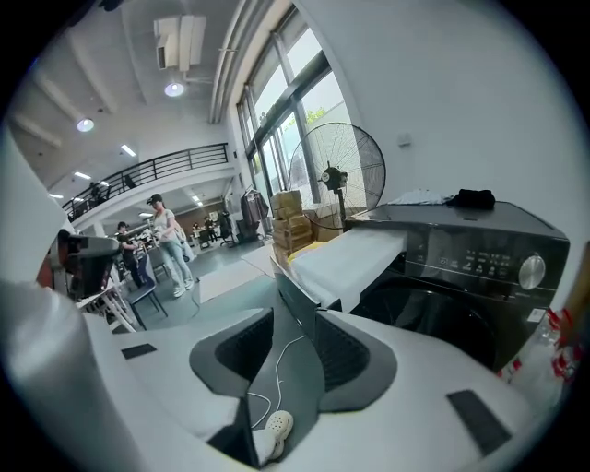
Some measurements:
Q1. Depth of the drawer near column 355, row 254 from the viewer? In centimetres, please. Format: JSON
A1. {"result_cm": 28.9}

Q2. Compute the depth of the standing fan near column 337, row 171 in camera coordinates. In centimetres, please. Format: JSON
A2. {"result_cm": 94.4}

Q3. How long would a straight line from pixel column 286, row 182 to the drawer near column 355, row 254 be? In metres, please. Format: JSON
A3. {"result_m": 2.713}

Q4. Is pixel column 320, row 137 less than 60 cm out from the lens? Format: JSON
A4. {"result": false}

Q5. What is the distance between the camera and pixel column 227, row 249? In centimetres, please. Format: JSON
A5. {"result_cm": 411.5}

